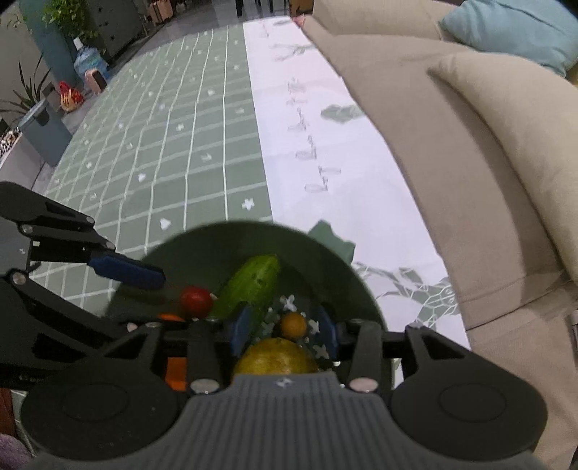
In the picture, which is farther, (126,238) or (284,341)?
(126,238)

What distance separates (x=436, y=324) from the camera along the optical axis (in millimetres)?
200

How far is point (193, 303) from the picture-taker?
7.15 inches

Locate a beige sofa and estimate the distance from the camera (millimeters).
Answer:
(469, 173), 268 millimeters

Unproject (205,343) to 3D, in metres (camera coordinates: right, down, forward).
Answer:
(-0.025, 0.031, 0.077)

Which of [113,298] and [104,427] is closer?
[104,427]

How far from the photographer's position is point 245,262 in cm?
20.0

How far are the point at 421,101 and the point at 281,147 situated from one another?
9.38 inches

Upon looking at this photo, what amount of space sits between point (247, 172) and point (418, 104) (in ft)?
0.914

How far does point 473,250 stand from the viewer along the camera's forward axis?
235 millimetres

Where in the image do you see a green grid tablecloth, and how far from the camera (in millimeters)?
(173, 152), 343 millimeters

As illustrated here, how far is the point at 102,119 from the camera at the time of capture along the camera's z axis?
457 millimetres

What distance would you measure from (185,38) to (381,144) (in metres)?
0.793

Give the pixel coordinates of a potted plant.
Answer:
(68, 21)

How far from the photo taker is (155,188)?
1.027ft

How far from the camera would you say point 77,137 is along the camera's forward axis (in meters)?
0.448

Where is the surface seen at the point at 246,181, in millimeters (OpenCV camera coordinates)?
(-44, -70, 297)

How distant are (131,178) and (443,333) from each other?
1.367 feet

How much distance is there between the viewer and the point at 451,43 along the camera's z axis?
0.472 meters

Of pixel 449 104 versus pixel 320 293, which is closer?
pixel 320 293
